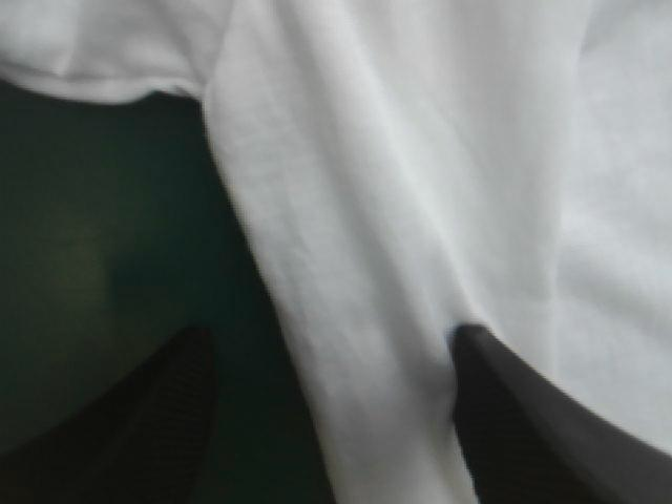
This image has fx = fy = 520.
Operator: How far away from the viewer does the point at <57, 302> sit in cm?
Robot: It's roughly 12.2 cm from the lens.
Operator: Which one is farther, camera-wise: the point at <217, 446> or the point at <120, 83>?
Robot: The point at <217, 446> is more distant.
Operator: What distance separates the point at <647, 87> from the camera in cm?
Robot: Looks like 11.4 cm.
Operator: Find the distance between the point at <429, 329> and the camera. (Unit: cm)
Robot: The depth is 12.9 cm.
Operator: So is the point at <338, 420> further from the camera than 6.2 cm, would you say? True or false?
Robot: True
